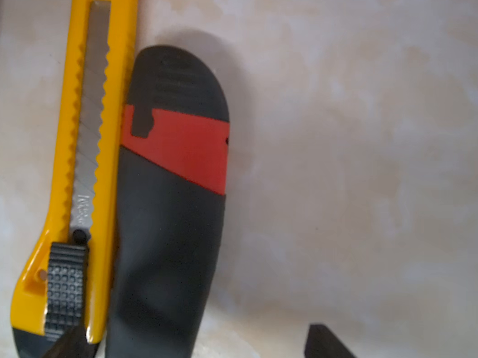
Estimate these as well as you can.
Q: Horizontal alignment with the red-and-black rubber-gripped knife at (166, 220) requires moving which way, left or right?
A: left
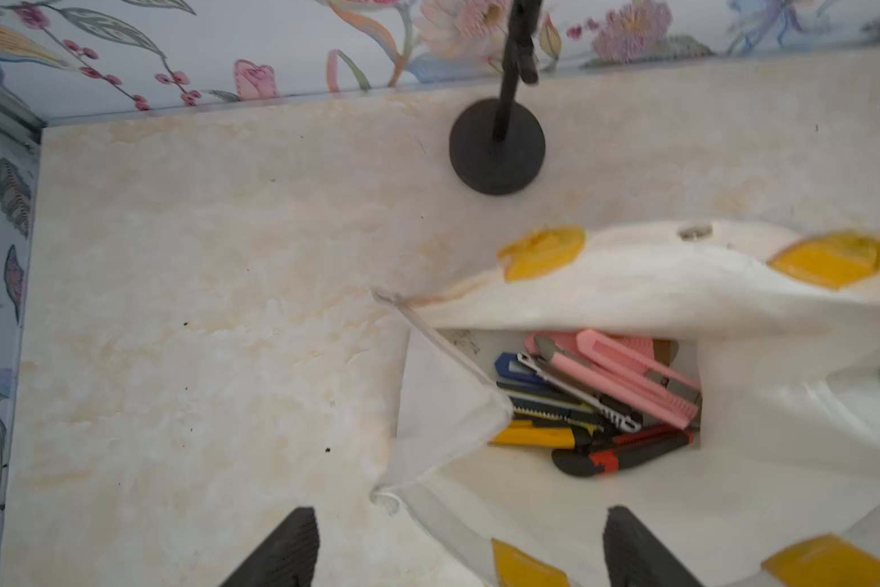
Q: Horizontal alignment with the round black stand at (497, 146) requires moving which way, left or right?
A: right
